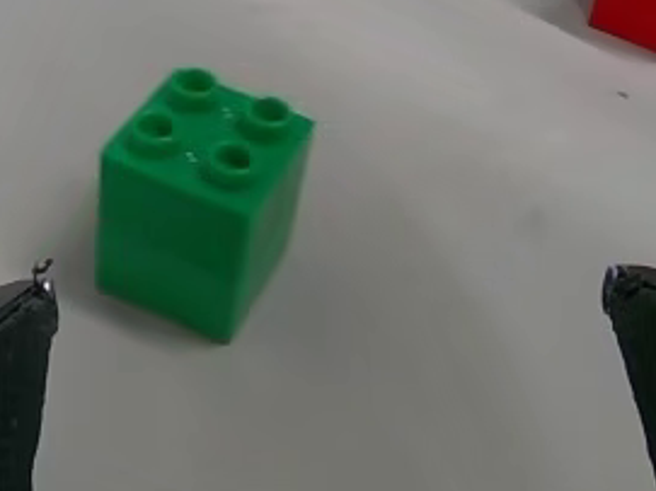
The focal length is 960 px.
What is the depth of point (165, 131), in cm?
17.7
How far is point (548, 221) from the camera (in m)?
0.227
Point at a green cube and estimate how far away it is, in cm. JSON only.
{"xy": [204, 170], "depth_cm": 16.9}
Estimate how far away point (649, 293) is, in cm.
9.3
